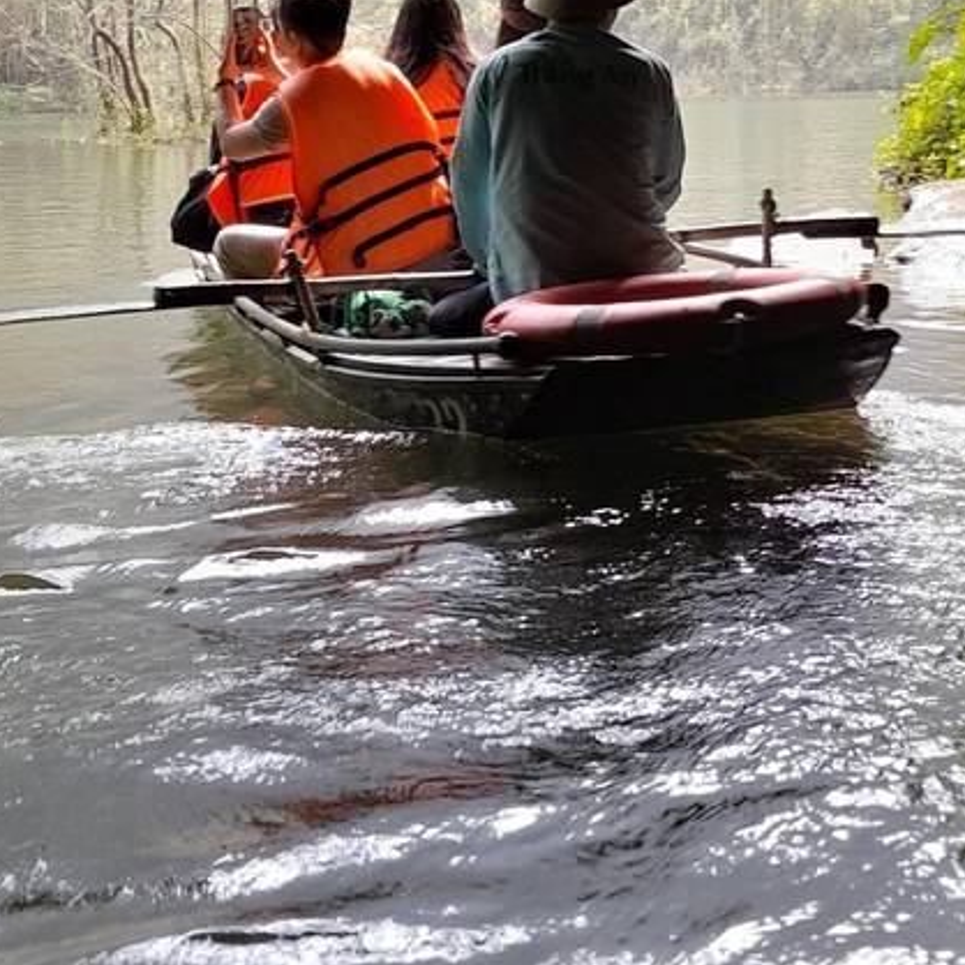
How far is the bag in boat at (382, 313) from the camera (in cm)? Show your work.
Endpoints: (335, 313), (428, 313)
Actual span ≈ 29.3 cm
Span in the image = 428 - 335 = 93 px
Focal length ≈ 1630 px
Depth = focal length * actual span / span in the image = 1630 * 29.3 / 93 = 513.5 cm
